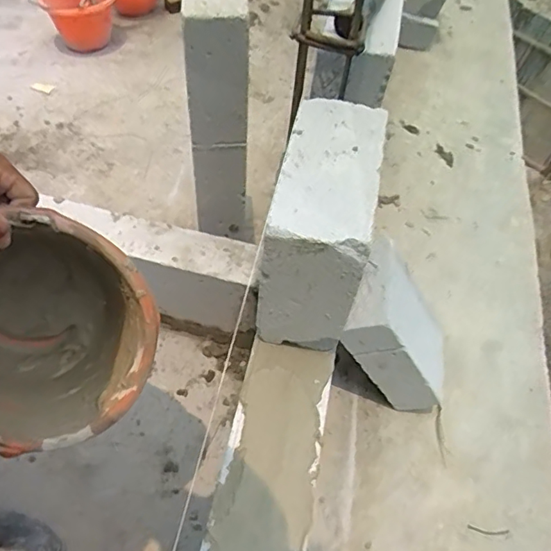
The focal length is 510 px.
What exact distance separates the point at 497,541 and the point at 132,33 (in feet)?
6.700

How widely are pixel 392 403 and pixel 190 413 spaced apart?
0.415 meters

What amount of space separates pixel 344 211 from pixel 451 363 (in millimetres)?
806

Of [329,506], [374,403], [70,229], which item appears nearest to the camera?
[70,229]

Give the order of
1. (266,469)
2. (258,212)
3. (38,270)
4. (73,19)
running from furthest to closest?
(73,19) > (258,212) > (38,270) > (266,469)

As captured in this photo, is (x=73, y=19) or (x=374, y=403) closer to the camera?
(x=374, y=403)

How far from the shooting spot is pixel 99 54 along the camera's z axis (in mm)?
1782

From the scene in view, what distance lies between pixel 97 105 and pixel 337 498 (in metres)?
1.358

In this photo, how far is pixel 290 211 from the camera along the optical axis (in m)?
0.488

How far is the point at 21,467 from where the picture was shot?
931mm

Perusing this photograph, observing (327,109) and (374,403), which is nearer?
(327,109)

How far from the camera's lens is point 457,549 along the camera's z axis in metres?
0.931

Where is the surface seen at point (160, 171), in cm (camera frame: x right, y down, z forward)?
(-33.0, -29.3, 145.9)

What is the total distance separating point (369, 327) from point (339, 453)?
1.074 ft

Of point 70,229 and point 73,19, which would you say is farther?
point 73,19

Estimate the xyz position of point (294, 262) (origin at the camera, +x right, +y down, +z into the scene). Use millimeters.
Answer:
(17, -12, 496)

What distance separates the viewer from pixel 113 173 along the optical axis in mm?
1445

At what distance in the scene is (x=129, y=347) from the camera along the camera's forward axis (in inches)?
21.36

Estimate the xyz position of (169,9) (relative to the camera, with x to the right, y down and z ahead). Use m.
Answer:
(-0.435, -1.071, 2.121)

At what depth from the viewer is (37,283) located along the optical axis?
23.55 inches

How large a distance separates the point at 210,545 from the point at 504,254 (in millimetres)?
1163

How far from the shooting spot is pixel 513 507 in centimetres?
98.0

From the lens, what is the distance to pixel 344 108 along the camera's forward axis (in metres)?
0.595
